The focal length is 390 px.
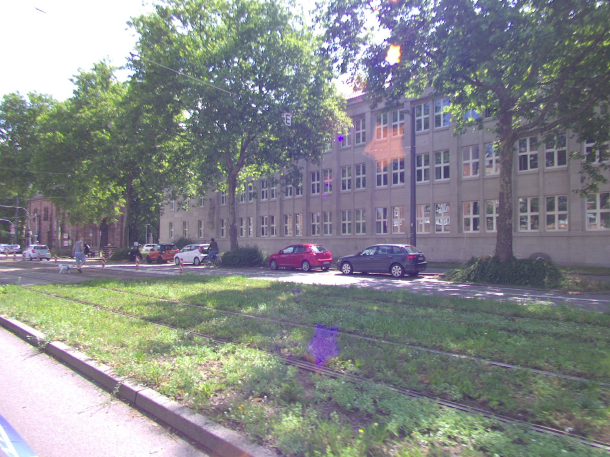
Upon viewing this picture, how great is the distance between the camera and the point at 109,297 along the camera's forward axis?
9.87 meters

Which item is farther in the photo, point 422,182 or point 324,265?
point 422,182

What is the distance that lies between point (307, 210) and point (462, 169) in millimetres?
13515

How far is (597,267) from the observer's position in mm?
18467

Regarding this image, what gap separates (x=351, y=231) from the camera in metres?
36.4

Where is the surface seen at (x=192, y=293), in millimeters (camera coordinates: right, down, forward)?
(-2940, 1665, 10305)

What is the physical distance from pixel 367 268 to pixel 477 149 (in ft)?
47.5

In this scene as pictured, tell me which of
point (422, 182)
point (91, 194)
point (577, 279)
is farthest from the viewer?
point (91, 194)

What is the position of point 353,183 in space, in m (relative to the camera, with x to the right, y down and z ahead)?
(3.85, -3.46, 31.09)

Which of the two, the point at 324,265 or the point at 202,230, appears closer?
the point at 324,265

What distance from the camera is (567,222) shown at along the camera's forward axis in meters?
23.5

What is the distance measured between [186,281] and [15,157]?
5043 centimetres

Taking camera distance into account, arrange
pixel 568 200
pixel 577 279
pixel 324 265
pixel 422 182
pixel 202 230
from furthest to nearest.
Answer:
1. pixel 202 230
2. pixel 422 182
3. pixel 568 200
4. pixel 324 265
5. pixel 577 279

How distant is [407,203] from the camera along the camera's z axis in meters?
27.6

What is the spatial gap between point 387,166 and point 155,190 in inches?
701

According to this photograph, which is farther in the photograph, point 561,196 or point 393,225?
point 393,225

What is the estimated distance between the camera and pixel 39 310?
306 inches

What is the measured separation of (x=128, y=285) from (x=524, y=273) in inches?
532

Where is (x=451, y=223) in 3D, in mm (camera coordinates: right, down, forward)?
(9621, -292, 25688)

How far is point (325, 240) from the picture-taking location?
32.5 m

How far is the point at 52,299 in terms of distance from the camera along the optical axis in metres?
9.27

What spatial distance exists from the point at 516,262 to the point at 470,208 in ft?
37.6

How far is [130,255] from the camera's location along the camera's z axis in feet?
113
